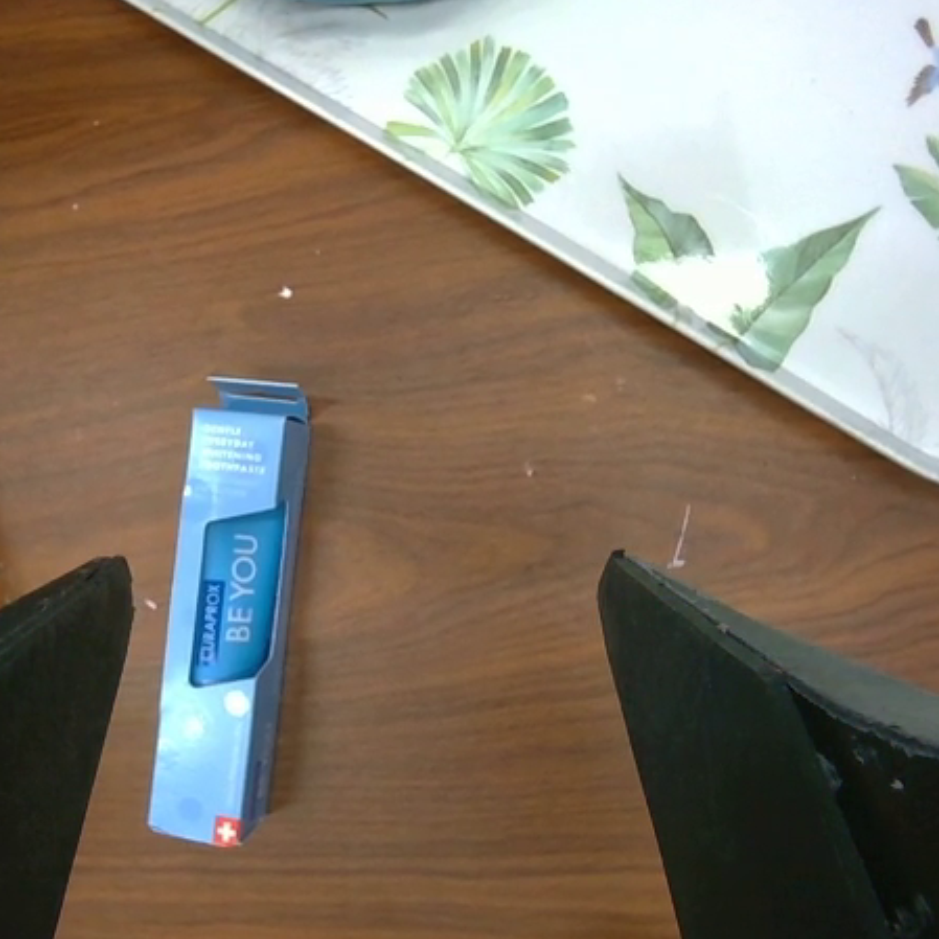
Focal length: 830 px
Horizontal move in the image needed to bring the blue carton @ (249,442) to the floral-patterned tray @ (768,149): right.
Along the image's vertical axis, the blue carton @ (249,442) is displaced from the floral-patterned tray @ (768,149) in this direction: down.
